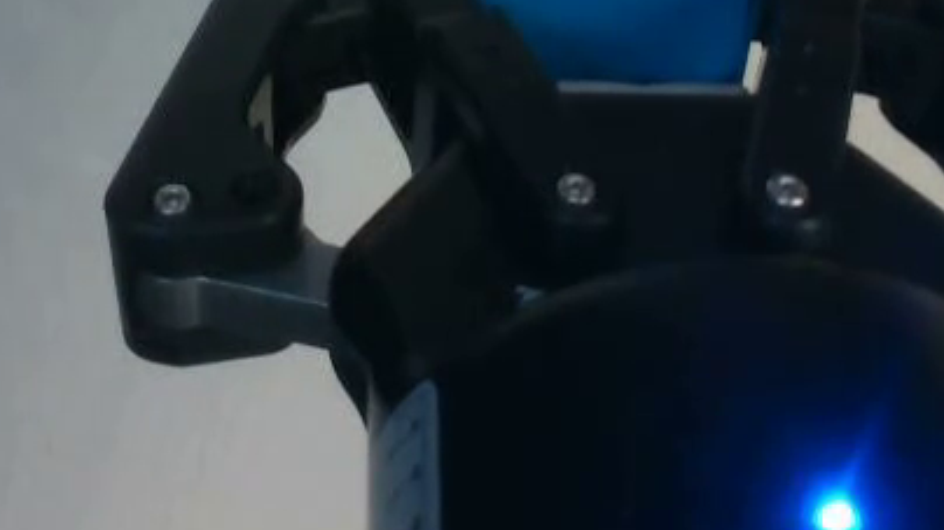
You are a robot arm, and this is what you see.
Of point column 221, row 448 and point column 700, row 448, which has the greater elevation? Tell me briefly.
It's point column 700, row 448.
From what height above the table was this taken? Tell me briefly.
It's 406 millimeters up.
